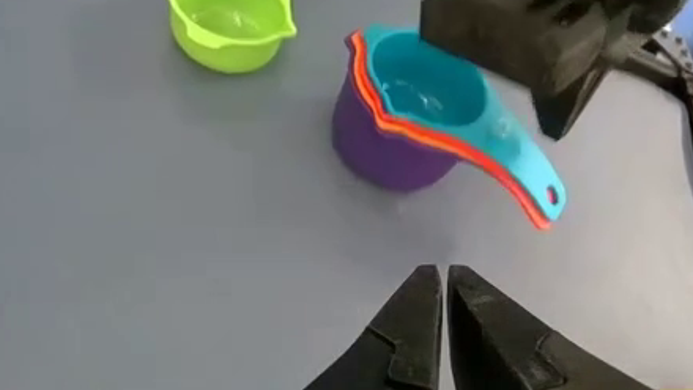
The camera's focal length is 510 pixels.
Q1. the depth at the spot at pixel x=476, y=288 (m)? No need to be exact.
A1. 0.09 m

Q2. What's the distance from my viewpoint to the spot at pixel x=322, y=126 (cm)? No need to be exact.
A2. 31 cm

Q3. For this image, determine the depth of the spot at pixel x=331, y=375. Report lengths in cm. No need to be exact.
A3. 6 cm

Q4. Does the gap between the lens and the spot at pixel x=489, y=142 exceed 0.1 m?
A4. Yes

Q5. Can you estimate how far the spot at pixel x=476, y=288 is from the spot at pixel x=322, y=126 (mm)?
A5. 233 mm

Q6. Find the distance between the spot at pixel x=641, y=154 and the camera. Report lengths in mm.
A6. 405 mm

